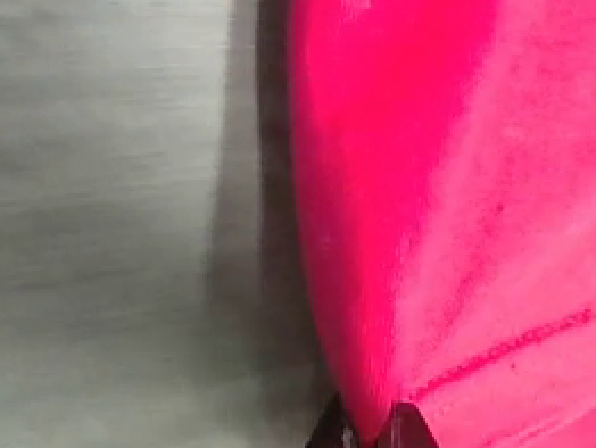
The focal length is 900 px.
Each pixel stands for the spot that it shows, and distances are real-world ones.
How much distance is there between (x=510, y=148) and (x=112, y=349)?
0.228 feet

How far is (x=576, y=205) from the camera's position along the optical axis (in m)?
0.157

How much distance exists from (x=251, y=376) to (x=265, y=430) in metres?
0.013

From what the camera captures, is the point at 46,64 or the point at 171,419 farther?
the point at 171,419

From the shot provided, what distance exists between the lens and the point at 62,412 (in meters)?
0.131

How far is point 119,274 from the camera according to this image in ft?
0.410

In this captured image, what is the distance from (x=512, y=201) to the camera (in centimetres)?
14.9

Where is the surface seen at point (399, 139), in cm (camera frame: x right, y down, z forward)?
(1.5, -1.2, 13.0)

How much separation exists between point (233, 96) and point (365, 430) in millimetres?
50

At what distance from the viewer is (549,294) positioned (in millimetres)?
162

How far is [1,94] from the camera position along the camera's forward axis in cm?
10.7

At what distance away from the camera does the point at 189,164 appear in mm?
122

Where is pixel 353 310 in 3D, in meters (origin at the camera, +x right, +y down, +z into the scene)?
(0.009, 0.013, 0.137)

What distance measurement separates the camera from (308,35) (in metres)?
0.119

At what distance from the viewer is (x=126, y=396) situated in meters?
0.135

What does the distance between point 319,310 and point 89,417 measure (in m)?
0.038

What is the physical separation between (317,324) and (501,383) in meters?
0.042

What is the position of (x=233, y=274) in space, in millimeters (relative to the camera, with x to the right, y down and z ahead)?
(-9, 8, 134)

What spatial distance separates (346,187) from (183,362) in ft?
0.121

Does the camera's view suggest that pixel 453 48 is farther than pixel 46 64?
Yes
